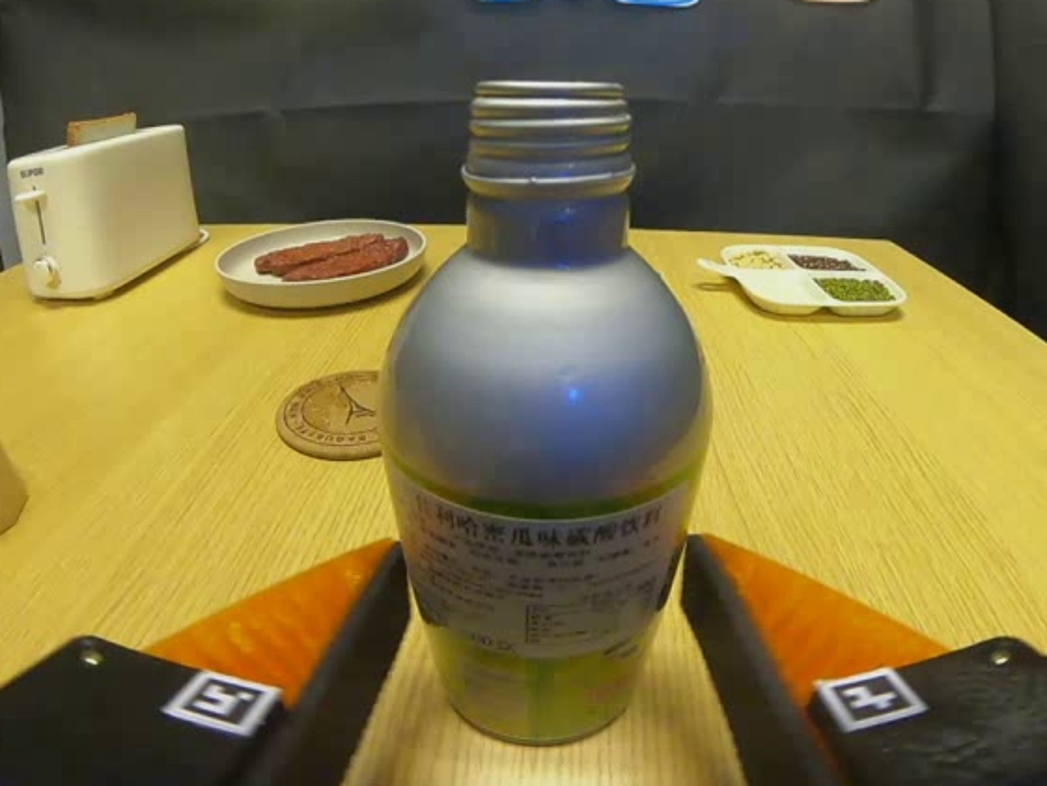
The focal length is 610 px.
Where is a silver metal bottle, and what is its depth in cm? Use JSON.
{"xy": [544, 372], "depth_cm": 9.2}
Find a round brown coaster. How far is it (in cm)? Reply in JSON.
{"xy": [327, 422], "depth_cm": 29.0}
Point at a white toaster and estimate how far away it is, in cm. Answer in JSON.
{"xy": [103, 189], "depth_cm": 45.5}
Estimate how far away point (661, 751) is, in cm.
12.7
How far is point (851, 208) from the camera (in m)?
0.750
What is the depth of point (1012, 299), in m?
0.642
